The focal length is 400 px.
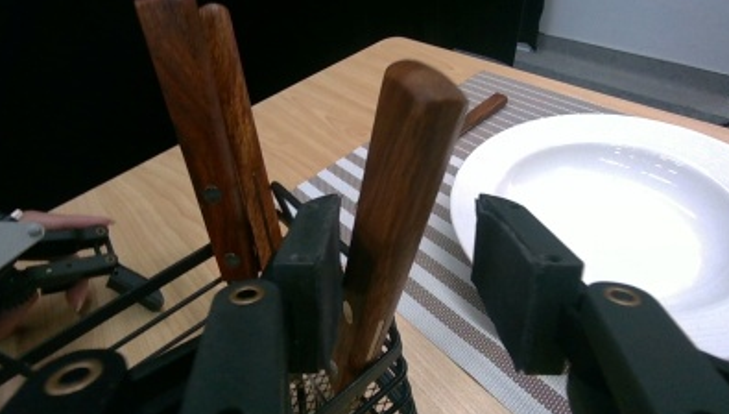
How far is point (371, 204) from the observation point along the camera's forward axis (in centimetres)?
8.1

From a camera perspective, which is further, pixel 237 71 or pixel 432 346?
pixel 432 346

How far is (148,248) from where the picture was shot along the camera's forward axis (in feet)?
1.159

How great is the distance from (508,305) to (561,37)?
79.59 inches

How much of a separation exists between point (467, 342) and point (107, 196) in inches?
15.22

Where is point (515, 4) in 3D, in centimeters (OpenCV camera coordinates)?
(48.9, -65.3, 127.3)

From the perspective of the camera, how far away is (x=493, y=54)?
1435 millimetres

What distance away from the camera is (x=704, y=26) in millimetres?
1344

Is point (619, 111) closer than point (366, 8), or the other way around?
point (619, 111)

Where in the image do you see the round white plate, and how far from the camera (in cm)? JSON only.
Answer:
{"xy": [630, 206], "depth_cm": 28.8}

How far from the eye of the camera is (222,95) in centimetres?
13.4

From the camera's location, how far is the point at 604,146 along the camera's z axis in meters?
0.311

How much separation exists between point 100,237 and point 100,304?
0.059 metres

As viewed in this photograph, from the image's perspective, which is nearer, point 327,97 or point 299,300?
point 299,300

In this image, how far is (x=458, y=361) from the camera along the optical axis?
0.236 m

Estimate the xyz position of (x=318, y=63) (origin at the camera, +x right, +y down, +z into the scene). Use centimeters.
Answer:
(-15.2, -47.3, 132.6)

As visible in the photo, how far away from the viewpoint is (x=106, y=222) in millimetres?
292

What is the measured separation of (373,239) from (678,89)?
6.106 feet
